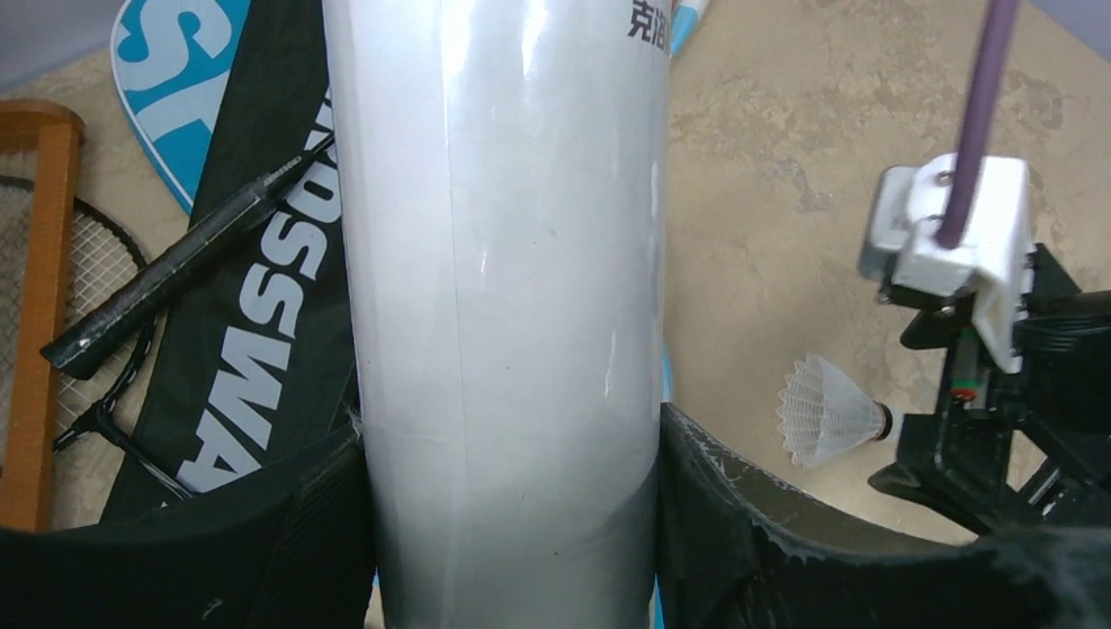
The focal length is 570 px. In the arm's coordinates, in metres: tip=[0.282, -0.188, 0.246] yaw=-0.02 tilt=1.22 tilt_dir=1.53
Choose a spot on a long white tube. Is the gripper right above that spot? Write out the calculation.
Long white tube: pixel (498, 236)
Spot straight below the gripper: (534, 415)
Offset right in the picture ≈ -0.006 m
Offset up in the picture ≈ 0.011 m
Picture right, in the arm's axes = (cos(yaw), sin(yaw)) = (cos(-0.02), sin(-0.02)) = (1.000, -0.020)
Picture up, in the arm's axes = (-sin(yaw), cos(yaw)) = (0.020, 1.000)
Move = offset right * picture right + offset up * picture up = -0.006 * (1.000, -0.020) + 0.011 * (0.020, 1.000) = (-0.006, 0.011) m
Goal = tip + move = (0.282, -0.188) + (-0.006, 0.011) = (0.276, -0.177) m
Length of the move = sqrt((-0.006)^2 + 0.011^2) = 0.013 m
Lined up (within 0.02 m)? 0.013 < 0.02, so yes
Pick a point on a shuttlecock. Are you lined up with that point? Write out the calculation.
Shuttlecock: pixel (828, 414)
Spot straight below the gripper: (534, 415)
Offset right in the picture ≈ 0.202 m
Offset up in the picture ≈ 0.052 m
Picture right, in the arm's axes = (cos(yaw), sin(yaw)) = (cos(-0.02), sin(-0.02)) = (1.000, -0.020)
Picture up, in the arm's axes = (-sin(yaw), cos(yaw)) = (0.020, 1.000)
Move = offset right * picture right + offset up * picture up = 0.202 * (1.000, -0.020) + 0.052 * (0.020, 1.000) = (0.203, 0.048) m
Goal = tip + move = (0.282, -0.188) + (0.203, 0.048) = (0.485, -0.140) m
Length of the move = sqrt(0.203^2 + 0.048^2) = 0.209 m
Lined up (within 0.02 m)? 0.209 >= 0.02, so no
